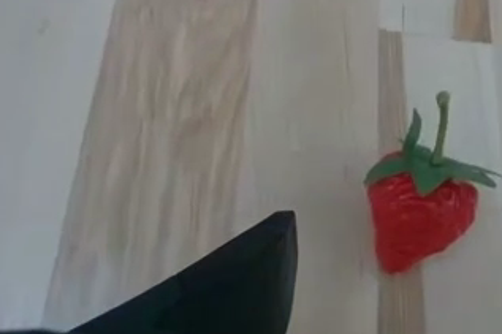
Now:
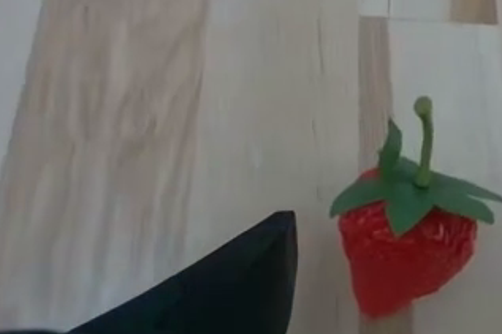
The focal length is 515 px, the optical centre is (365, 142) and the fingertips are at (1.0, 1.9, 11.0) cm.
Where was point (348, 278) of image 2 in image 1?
[371, 240]
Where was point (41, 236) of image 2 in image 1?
[116, 199]
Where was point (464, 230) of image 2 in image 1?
[470, 197]
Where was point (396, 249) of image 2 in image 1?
[414, 213]
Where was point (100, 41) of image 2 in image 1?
[163, 39]
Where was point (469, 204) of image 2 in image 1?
[475, 176]
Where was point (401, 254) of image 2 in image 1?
[417, 217]
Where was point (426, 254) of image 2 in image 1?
[438, 218]
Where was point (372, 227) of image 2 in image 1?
[399, 192]
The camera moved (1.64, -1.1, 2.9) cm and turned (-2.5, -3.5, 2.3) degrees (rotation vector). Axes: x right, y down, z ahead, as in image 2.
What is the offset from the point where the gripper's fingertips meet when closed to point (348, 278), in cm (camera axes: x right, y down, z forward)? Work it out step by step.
Match in image 1: (371, 240)
Lens distortion: small
Without the rotation = (371, 240) rotated by (2.5, 3.5, -2.3) degrees = (406, 216)
Shift in y = 216 - 278 = -62 px
Pixels from centre = 216 - 142 = 74 px
Depth = (focal length × move down - pixels from centre × move ahead) / shift = (515 × (-1.1) - 74 × 2.9) / (-62) = (-566.5 - 214.6) / (-62) = -781.1 / (-62) = 12.6 cm
Right of the camera = (x - centre x) × depth / focal length = (348 - 365) × 12.6 / 515 = -0.4 cm
Down from the camera = (y - centre y) × depth / focal length = (278 - 142) × 12.6 / 515 = 3.3 cm
Offset = (right, down, depth) - fingertips = (-0.4, 3.3, 12.6) - (1.0, 1.9, 11.0) = (-1.4, 1.4, 1.6) cm
Would the fingertips close on that exact spot? no
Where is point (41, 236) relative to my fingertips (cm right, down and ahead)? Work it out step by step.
Match in image 1: (116, 199)
Lens distortion: small
Without the rotation = (116, 199) rotated by (2.5, 3.5, -2.3) degrees = (157, 184)
Shift in x = 157 - 41 = 116 px
Pixels from centre = 157 - 365 = -208 px
Depth = (focal length × move right - pixels from centre × move ahead) / shift = (515 × 1.64 - (-208) × 2.9) / 116 = (844.6 - (-603.2)) / 116 = 1447.8 / 116 = 12.5 cm
Right of the camera = (x - centre x) × depth / focal length = (41 - 365) × 12.5 / 515 = -7.9 cm
Down from the camera = (y - centre y) × depth / focal length = (236 - 142) × 12.5 / 515 = 2.3 cm
Offset = (right, down, depth) - fingertips = (-7.9, 2.3, 12.5) - (1.0, 1.9, 11.0) = (-8.9, 0.4, 1.5) cm
Would the fingertips close on that exact spot? no
